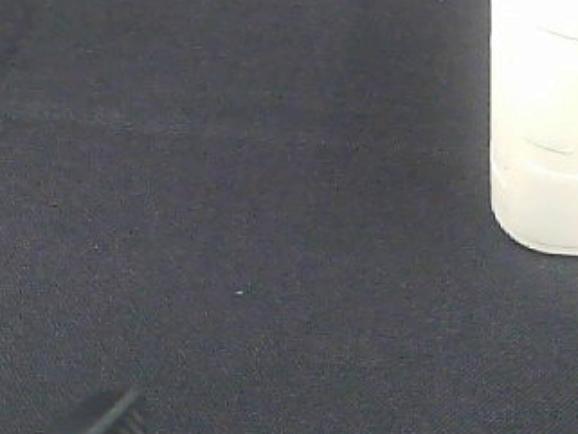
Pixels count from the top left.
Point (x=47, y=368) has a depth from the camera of 42 cm.
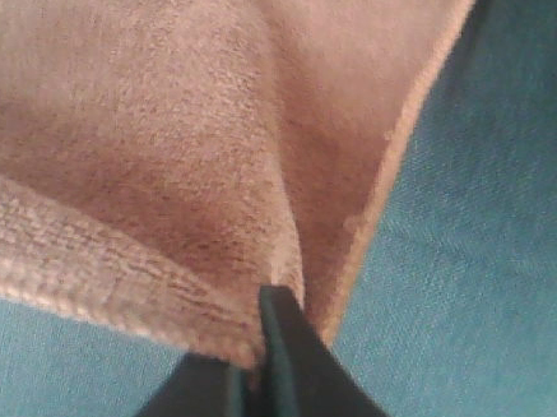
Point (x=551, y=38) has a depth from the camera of 24 cm.
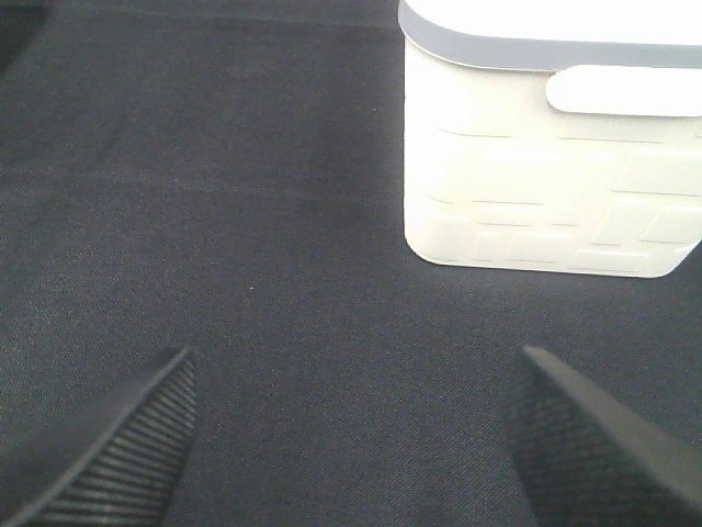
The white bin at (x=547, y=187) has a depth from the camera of 36 cm.
